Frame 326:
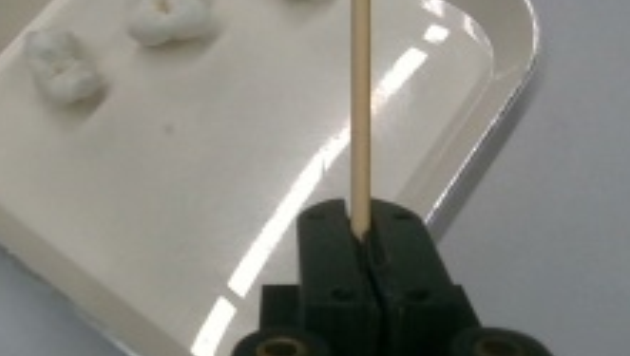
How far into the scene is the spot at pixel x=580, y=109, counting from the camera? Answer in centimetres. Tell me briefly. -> 19.2 centimetres.
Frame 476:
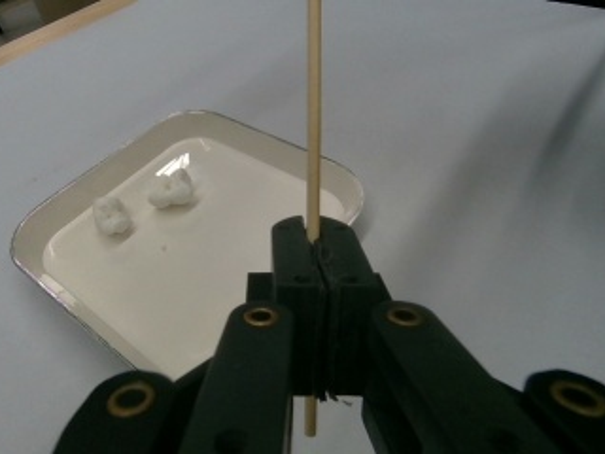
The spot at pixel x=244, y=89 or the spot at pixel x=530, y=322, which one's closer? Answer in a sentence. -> The spot at pixel x=530, y=322 is the nearer one.
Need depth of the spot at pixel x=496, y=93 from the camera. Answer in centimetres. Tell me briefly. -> Somewhere near 31.2 centimetres.
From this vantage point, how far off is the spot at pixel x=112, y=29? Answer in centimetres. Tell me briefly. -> 40.6 centimetres.
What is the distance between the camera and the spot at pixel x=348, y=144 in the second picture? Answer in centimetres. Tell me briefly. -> Depth: 27.8 centimetres.
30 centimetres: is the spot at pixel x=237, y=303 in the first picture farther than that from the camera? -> No.
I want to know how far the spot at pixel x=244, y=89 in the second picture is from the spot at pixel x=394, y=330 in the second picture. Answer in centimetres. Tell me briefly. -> Approximately 29.2 centimetres.
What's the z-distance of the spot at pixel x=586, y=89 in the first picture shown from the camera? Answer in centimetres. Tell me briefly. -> 19.5 centimetres.
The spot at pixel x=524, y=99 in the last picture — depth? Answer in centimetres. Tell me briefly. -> Looks like 30.6 centimetres.
